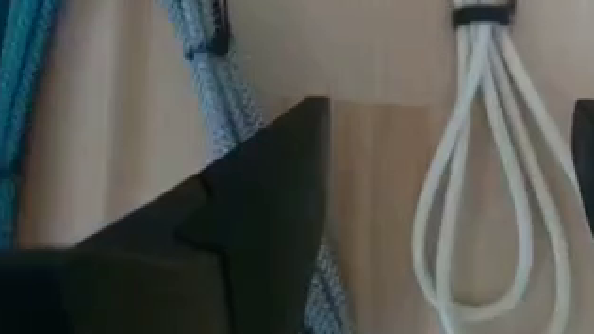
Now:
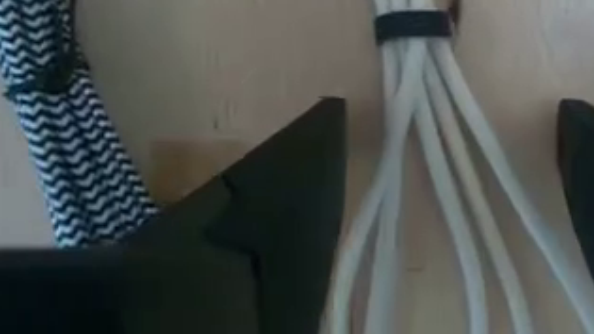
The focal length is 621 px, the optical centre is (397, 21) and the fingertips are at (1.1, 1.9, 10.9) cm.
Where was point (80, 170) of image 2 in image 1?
[235, 114]
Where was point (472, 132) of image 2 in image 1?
[524, 99]
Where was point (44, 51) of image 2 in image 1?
[211, 24]
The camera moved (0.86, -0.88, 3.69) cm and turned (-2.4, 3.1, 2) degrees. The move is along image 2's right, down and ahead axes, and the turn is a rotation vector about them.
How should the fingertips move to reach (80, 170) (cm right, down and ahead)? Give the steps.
In image 1: (235, 114)
Lens distortion: small
With the camera's turn undone = (235, 114) rotated by (2.4, -3.1, -2) degrees = (203, 95)
Disparity in x = 203 - 80 = 123 px
Pixels from centre = 203 - 397 = -194 px
Depth = (focal length * move right - pixels from centre * move ahead) / disparity = (621 * 0.86 - (-194) * 3.69) / 123 = (534.06 - (-715.86)) / 123 = 1249.92 / 123 = 10.2 cm
Right of the camera = (x - centre x) * depth / focal length = (80 - 397) * 10.2 / 621 = -5.2 cm
Down from the camera = (y - centre y) * depth / focal length = (170 - 21) * 10.2 / 621 = 2.4 cm
Offset = (right, down, depth) - fingertips = (-5.2, 2.4, 10.2) - (1.1, 1.9, 10.9) = (-6.3, 0.5, -0.7) cm
Would the fingertips close on that exact spot? no
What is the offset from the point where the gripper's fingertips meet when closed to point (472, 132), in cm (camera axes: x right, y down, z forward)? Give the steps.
In image 1: (524, 99)
Lens distortion: small
With the camera's turn undone = (524, 99) rotated by (2.4, -3.1, -2) degrees = (491, 68)
Disparity in y = 68 - 132 = -64 px
Pixels from centre = 68 - 21 = 47 px
Depth = (focal length * move down - pixels from centre * move ahead) / disparity = (621 * (-0.88) - 47 * 3.69) / (-64) = (-546.48 - 173.43) / (-64) = -719.91 / (-64) = 11.2 cm
Right of the camera = (x - centre x) * depth / focal length = (472 - 397) * 11.2 / 621 = 1.4 cm
Down from the camera = (y - centre y) * depth / focal length = (132 - 21) * 11.2 / 621 = 2.0 cm
Offset = (right, down, depth) - fingertips = (1.4, 2.0, 11.2) - (1.1, 1.9, 10.9) = (0.3, 0.1, 0.3) cm
Would the fingertips close on that exact spot? yes
